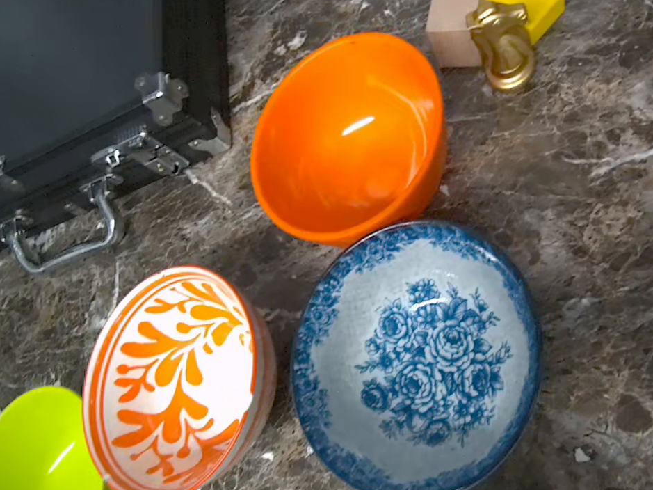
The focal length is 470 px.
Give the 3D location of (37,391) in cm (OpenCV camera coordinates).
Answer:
(-17.3, 8.8, 32.8)

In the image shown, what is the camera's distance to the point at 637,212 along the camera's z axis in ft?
0.712

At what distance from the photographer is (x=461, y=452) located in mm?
196

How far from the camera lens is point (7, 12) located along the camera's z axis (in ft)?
1.523

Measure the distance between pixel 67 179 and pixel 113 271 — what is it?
0.224ft

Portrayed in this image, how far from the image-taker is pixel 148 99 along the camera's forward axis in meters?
0.337

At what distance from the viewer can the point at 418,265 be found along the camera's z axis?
0.779 ft

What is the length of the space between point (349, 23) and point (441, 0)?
0.302 feet

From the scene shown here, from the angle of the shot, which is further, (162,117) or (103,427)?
(162,117)

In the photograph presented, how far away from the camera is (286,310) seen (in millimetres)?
311

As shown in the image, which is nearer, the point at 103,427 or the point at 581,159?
the point at 581,159

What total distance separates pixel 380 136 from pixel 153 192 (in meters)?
0.207

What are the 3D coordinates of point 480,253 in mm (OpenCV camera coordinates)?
(71, 4, 204)

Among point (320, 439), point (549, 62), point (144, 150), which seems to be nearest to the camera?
point (320, 439)

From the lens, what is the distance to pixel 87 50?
390 mm

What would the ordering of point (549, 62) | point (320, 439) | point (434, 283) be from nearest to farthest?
point (320, 439) → point (434, 283) → point (549, 62)

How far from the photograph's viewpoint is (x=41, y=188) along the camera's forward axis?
0.408m

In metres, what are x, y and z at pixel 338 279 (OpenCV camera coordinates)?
(0.008, 0.017, 0.237)

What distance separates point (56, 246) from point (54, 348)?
3.30 inches

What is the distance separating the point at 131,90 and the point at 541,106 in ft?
0.858

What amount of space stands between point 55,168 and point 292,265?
7.43 inches

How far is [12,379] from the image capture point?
422mm

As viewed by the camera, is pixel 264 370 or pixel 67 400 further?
pixel 67 400
